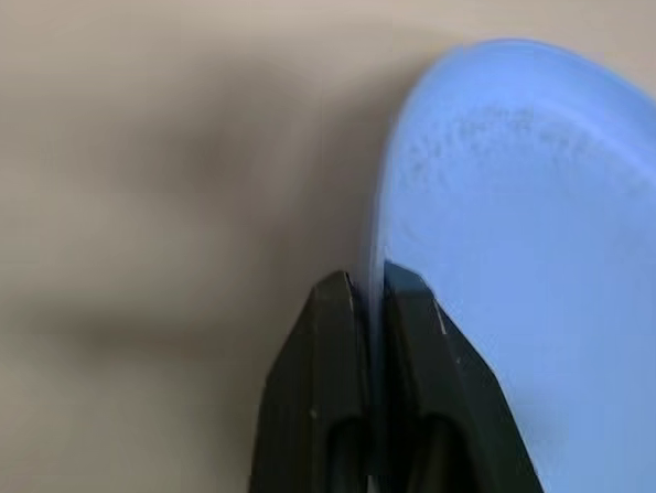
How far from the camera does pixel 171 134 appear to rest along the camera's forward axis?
0.402 feet

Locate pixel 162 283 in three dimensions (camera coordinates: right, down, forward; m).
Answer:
(-0.041, 0.009, 0.107)

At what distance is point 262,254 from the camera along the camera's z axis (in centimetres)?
11.8

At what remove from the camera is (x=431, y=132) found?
0.432 ft

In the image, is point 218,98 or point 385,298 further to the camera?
point 218,98

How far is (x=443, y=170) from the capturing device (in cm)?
13.1

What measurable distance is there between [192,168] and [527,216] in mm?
107

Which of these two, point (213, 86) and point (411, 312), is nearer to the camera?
point (411, 312)

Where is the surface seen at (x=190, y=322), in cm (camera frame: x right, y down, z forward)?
(-3.4, 1.9, 10.5)

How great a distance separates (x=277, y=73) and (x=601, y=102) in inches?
4.93

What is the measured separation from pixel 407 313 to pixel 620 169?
149 mm

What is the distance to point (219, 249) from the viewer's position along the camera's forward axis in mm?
115

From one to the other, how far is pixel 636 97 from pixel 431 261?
125 mm

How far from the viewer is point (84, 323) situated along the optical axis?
9.9 centimetres

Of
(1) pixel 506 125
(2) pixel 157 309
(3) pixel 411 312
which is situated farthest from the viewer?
(1) pixel 506 125

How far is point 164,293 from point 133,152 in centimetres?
4.1

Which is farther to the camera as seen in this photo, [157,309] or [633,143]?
[633,143]

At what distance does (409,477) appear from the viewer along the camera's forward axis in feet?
0.21

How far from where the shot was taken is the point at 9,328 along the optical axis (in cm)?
9.4

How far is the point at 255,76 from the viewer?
13.7 cm

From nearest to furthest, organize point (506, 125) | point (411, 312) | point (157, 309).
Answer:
point (411, 312) → point (157, 309) → point (506, 125)

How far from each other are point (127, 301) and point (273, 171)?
0.177ft

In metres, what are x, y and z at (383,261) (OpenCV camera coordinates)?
(0.011, 0.003, 0.088)
